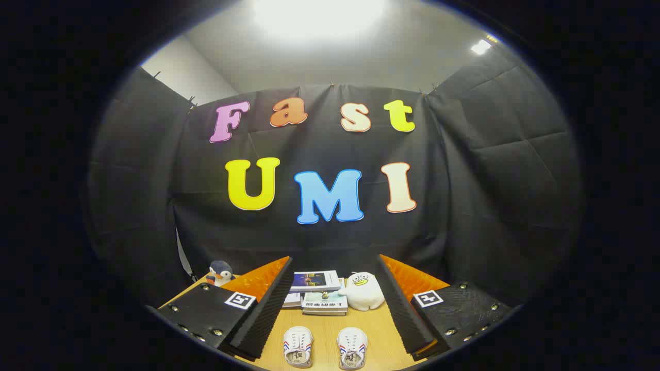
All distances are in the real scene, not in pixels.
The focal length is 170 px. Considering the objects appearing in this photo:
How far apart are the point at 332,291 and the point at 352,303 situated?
0.110 meters

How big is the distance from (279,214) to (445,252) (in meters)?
1.013

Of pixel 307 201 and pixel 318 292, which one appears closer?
pixel 318 292

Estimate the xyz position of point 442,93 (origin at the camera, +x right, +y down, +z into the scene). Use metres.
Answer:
(0.776, -0.826, 0.834)

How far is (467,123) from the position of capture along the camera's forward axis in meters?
0.669

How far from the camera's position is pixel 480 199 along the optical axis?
0.624 m

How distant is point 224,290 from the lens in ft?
0.223

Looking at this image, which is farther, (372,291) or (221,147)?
(221,147)

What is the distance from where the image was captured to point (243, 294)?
0.229 ft

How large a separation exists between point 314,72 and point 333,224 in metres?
1.991

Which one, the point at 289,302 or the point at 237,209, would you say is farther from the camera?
the point at 237,209

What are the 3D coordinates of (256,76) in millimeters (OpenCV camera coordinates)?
(-1089, -1829, 1587)

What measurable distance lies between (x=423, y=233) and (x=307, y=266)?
0.709m

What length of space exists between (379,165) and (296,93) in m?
0.840

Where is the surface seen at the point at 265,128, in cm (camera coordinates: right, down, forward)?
(-44.3, -46.5, 94.6)

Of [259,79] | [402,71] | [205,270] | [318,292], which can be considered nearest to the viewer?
[318,292]

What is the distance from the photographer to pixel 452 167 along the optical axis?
801 mm

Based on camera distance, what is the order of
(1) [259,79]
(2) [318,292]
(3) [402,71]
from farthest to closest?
(1) [259,79]
(3) [402,71]
(2) [318,292]

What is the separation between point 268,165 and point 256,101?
24.80 inches

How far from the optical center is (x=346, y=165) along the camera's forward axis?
3.048ft

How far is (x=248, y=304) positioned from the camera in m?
0.061

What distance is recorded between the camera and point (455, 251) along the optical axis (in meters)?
0.720

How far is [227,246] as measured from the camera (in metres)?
0.845
